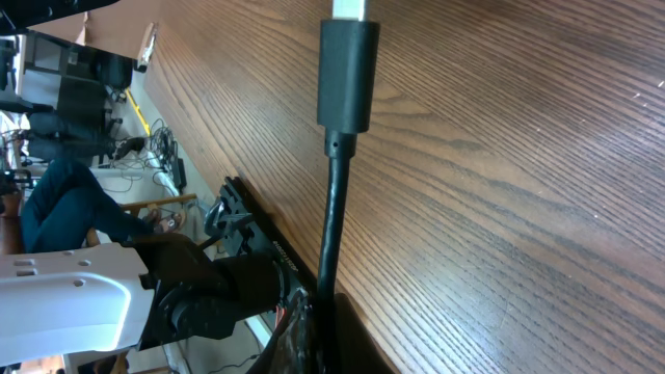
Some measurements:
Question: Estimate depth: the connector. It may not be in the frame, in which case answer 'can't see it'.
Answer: Approx. 7.7 centimetres.

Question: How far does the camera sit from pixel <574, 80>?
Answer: Approx. 21.4 centimetres.

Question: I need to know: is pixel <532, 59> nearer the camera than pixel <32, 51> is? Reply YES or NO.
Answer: YES.

